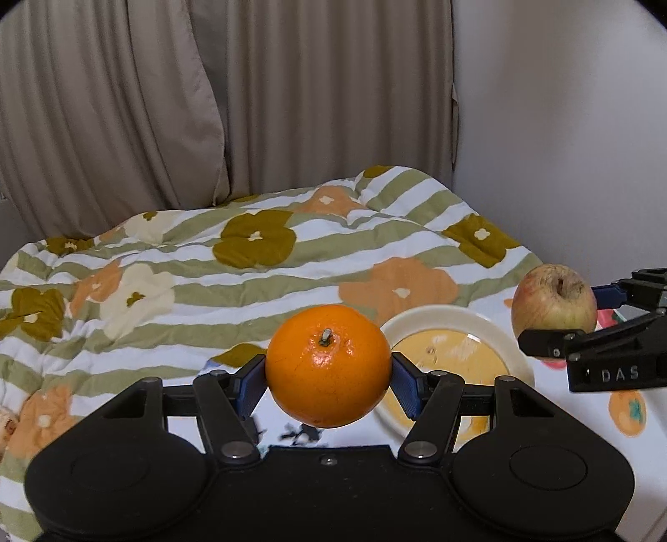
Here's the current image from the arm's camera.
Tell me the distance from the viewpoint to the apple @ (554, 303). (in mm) 163 millimeters.
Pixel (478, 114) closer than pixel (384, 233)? No.
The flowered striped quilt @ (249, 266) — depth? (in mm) 846 millimeters.
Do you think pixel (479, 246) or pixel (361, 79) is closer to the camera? Pixel (479, 246).
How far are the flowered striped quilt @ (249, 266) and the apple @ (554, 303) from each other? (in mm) 779 millimeters.
